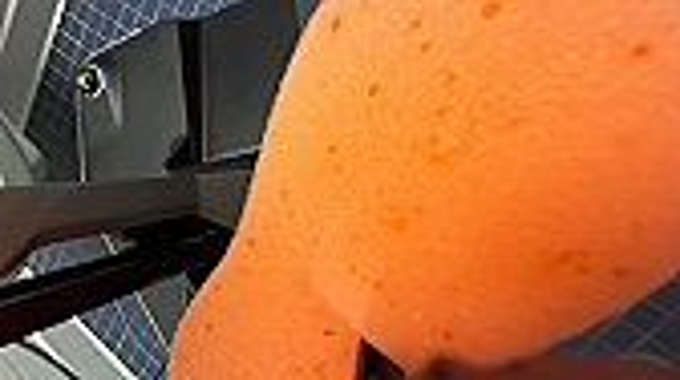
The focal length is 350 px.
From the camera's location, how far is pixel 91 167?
0.57 meters

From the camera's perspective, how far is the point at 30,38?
949mm

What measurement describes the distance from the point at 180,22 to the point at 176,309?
421 millimetres

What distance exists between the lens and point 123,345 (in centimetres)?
91.3

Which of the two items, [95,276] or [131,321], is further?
[131,321]

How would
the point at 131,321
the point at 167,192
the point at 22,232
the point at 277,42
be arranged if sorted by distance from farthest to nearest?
the point at 131,321 → the point at 277,42 → the point at 167,192 → the point at 22,232

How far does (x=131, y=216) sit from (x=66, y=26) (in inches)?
41.64

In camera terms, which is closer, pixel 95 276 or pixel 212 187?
pixel 95 276

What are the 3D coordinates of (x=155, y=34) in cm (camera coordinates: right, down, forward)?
(-26.2, -23.9, 52.8)

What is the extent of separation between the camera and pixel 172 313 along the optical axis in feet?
1.66

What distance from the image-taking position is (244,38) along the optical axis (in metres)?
0.52

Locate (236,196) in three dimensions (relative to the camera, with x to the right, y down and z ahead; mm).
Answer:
(-84, 3, 316)

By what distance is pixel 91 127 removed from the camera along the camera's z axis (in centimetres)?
57.6

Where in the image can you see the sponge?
(455, 171)

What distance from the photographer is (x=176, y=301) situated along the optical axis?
1.647 ft

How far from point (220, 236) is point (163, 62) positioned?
346mm

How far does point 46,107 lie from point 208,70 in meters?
0.80

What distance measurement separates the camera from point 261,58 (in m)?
0.50
